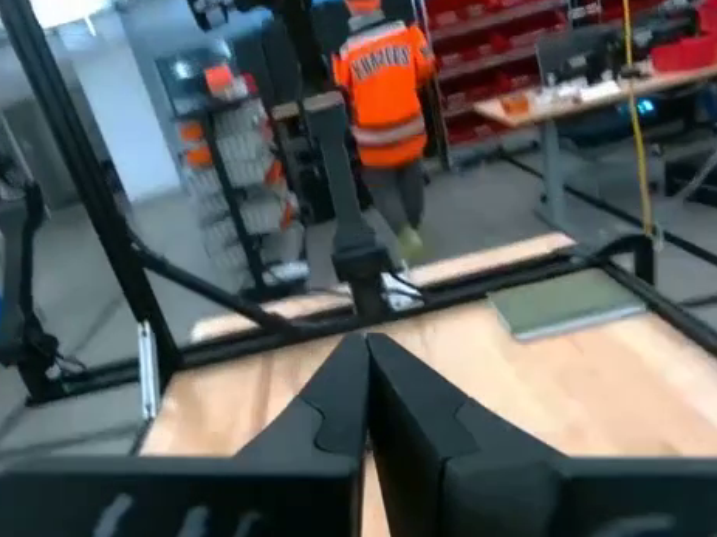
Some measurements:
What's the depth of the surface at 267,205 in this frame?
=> 289.0 centimeters
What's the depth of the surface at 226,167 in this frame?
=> 269.0 centimeters
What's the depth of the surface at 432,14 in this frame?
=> 390.4 centimeters
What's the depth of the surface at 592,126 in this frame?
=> 304.8 centimeters
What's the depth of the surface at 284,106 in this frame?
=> 352.1 centimeters
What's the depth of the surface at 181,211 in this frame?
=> 481.5 centimeters
